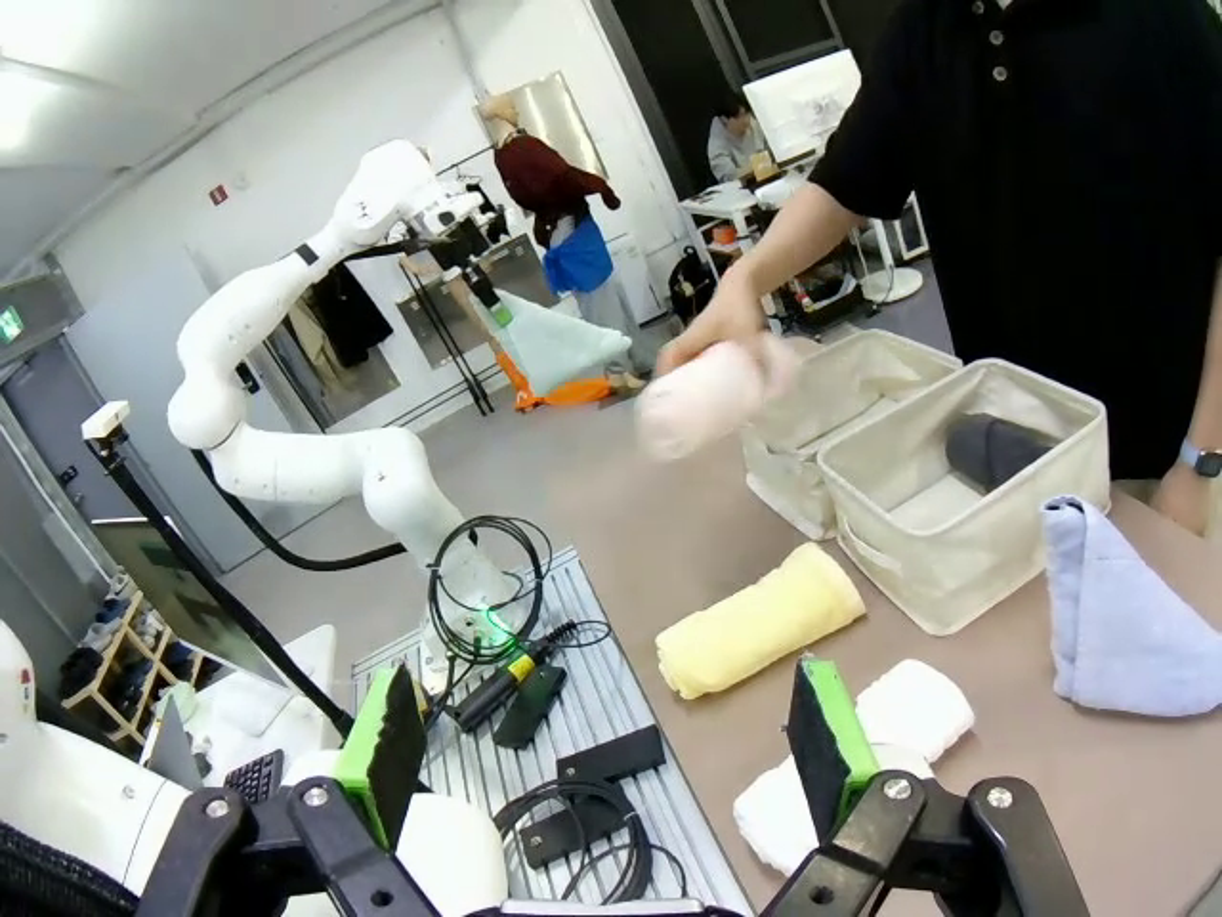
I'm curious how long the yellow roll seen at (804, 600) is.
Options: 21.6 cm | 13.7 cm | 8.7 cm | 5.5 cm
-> 21.6 cm
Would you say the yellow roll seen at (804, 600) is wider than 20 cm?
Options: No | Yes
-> No
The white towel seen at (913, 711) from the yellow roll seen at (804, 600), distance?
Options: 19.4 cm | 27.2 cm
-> 19.4 cm
